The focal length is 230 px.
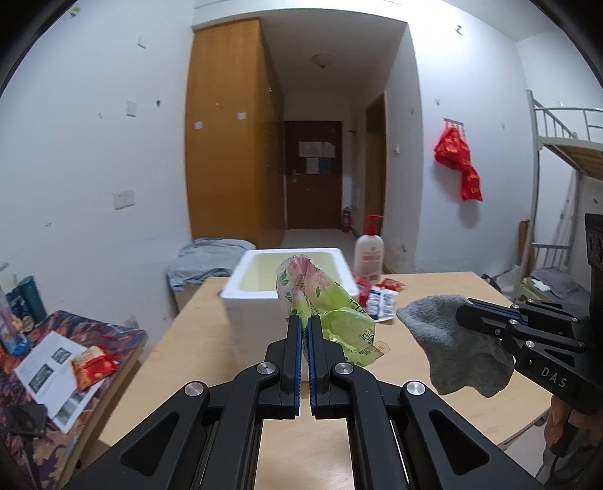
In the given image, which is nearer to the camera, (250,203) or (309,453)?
(309,453)

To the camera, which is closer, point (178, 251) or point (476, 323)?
point (476, 323)

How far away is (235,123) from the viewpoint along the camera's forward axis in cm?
147.5

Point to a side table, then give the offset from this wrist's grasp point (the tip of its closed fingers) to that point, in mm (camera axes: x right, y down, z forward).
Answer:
(120, 341), offset (-412, 143, 253)

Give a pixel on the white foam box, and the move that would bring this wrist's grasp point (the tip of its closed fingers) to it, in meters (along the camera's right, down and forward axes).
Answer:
(256, 298), offset (-0.055, 0.008, 0.145)

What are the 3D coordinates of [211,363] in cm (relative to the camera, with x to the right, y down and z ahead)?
(-16.6, 18.2, 36.9)

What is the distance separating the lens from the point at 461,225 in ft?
5.386

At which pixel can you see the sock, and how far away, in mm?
(452,347), 147 mm

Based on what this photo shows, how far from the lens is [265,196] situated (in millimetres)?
2099

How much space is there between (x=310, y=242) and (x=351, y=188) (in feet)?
4.556

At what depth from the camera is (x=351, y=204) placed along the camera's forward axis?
4136 millimetres

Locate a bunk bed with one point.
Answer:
(565,143)

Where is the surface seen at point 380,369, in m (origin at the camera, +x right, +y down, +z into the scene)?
(0.133, 0.183, 0.351)

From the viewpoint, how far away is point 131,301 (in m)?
1.012

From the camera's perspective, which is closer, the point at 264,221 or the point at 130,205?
the point at 130,205

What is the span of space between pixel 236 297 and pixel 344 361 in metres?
0.211

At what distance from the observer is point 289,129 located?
3.695 meters

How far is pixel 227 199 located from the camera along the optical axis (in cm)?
170.0

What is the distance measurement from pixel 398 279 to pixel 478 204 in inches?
63.97

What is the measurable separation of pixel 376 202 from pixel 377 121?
109.6cm

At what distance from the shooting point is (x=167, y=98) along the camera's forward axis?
112.7 cm
